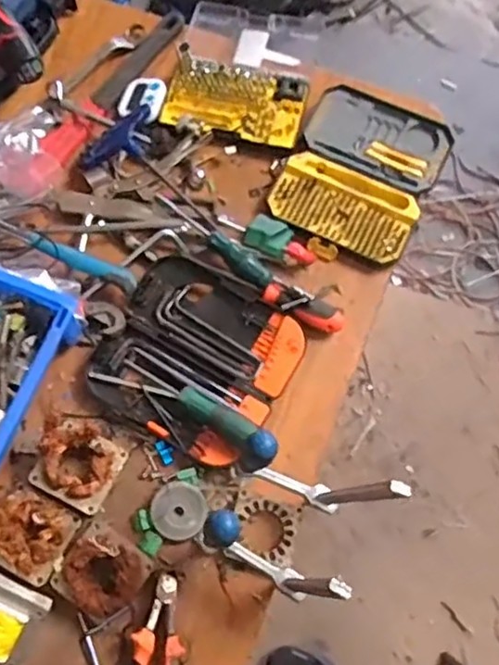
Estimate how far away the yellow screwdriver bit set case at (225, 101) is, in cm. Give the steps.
Endpoints: (170, 80), (303, 115)
Physical size ~ 18.9 cm
Size in pixels = sqrt((303 - 170)**2 + (115 - 80)**2) = 138 px
Focal length ~ 630 px
Distance from the camera = focal length * physical size / size in pixels = 630 * 18.9 / 138 = 86.3 cm
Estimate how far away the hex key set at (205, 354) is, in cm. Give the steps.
Endpoints: (128, 300), (284, 390)
Physical size ~ 21.7 cm
Size in pixels = sqrt((284 - 128)**2 + (390 - 300)**2) = 180 px
Distance from the camera = focal length * physical size / size in pixels = 630 * 21.7 / 180 = 76.0 cm
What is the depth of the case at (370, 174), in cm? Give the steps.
Endpoints: (391, 103), (326, 240)
Physical size ~ 20.1 cm
Size in pixels = sqrt((391 - 326)**2 + (240 - 103)**2) = 152 px
Distance from the camera = focal length * physical size / size in pixels = 630 * 20.1 / 152 = 83.3 cm
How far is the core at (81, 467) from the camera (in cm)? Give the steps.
Endpoints: (40, 437), (116, 479)
Physical size ~ 9.7 cm
Size in pixels = sqrt((116 - 40)**2 + (479 - 437)**2) = 87 px
Distance from the camera = focal length * physical size / size in pixels = 630 * 9.7 / 87 = 70.2 cm
